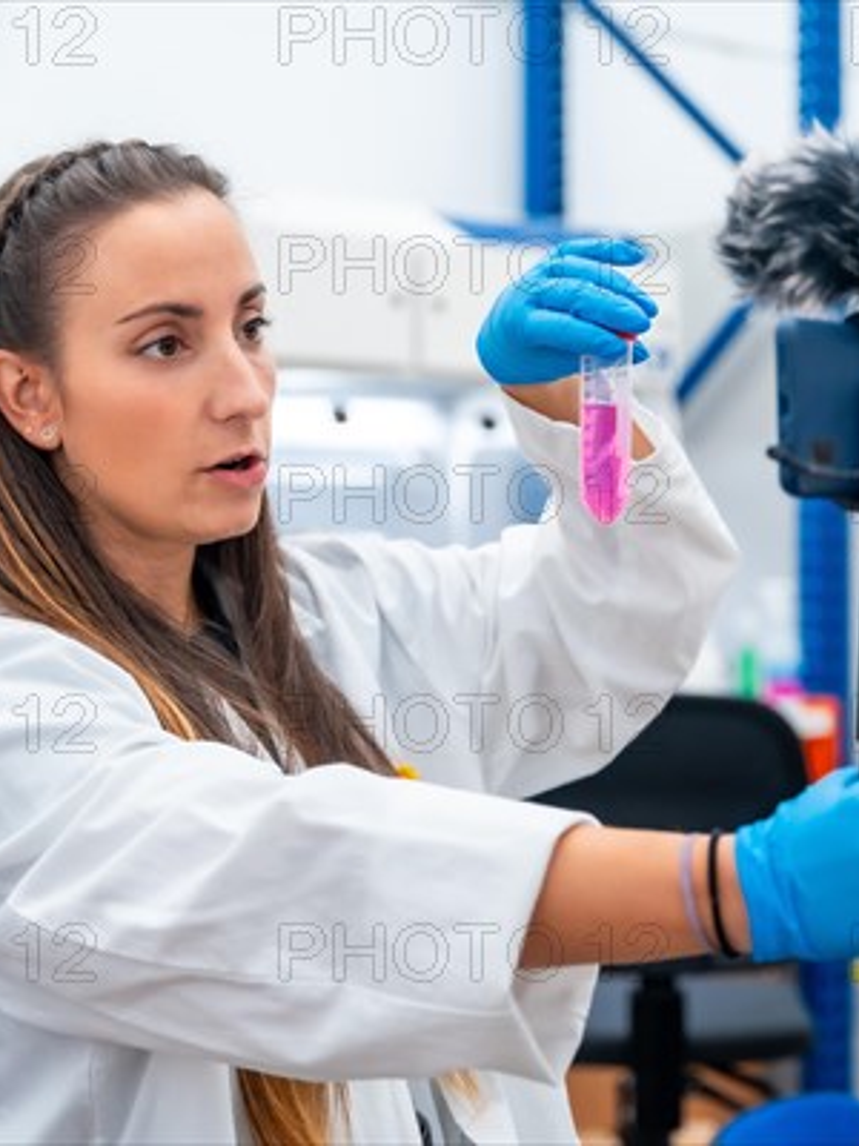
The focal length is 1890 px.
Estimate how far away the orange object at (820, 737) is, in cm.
279.3
